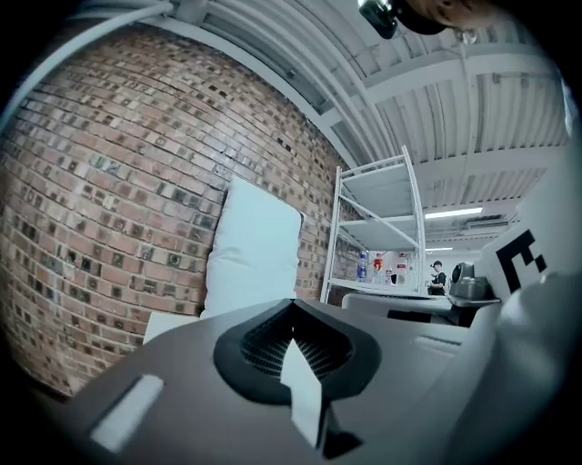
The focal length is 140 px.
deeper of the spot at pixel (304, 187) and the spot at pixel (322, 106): spot at pixel (322, 106)
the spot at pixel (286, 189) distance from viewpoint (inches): 32
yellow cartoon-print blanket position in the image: Not in this picture.
